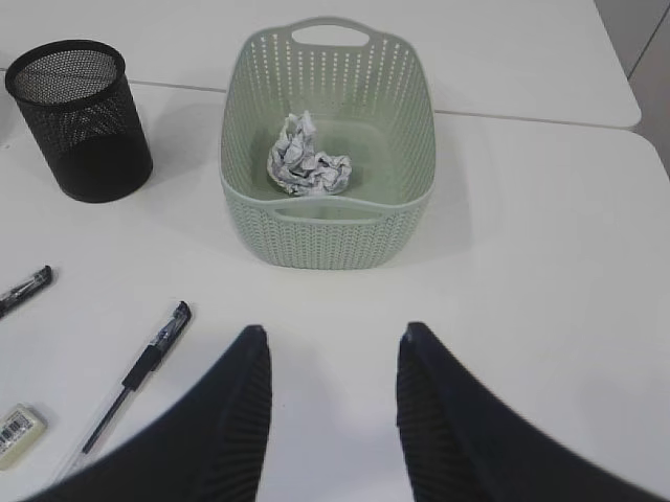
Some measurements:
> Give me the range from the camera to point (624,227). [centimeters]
44.3 cm
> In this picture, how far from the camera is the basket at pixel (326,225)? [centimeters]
33.6 cm
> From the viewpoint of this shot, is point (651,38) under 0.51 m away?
no
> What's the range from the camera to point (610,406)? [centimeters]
34.4 cm
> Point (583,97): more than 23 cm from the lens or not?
yes
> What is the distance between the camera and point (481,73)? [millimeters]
580 mm
